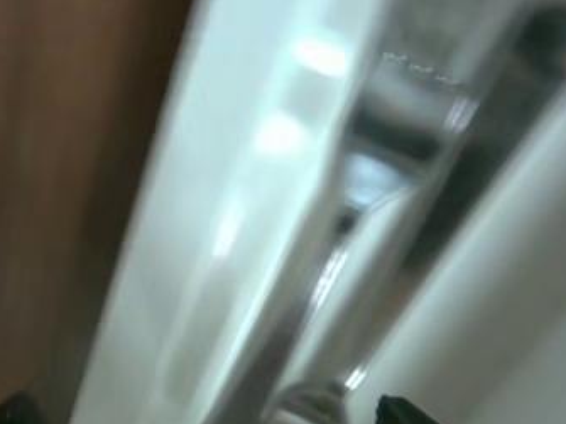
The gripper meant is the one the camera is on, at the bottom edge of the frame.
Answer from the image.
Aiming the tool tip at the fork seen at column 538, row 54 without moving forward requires 7.5 cm right and 5.4 cm up.
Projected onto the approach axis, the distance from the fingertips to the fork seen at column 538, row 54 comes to 5.5 cm.
